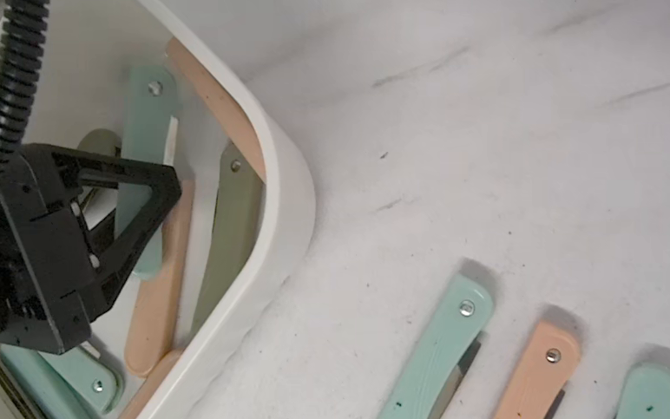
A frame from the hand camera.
From where the picture was taken, the spot at pixel <164, 218> is about 29 centimeters away.
Looking through the camera, the spot at pixel <104, 53> is about 31 centimeters away.
The distance from the camera to the spot at pixel <350, 266> is 28 centimeters.
From the spot at pixel <350, 266> to the spot at pixel <104, 53> it is 16 centimeters.
The camera's distance to the spot at pixel <388, 322> comes out to 27 centimeters.
A string stretched from the spot at pixel <582, 94> to the spot at pixel <559, 96> would measure 1 centimeter.
The range from the camera to the spot at pixel <559, 96> is 25 centimeters.
The camera is separated from the spot at pixel <582, 94> by 25 centimeters.
